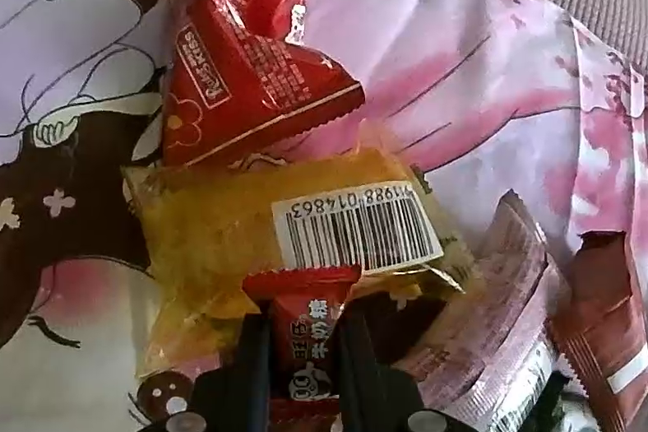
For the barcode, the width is 2.2cm.
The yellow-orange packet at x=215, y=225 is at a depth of 13.1cm.
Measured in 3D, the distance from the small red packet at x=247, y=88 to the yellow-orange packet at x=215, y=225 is 4.7cm.
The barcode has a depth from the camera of 13.4cm.
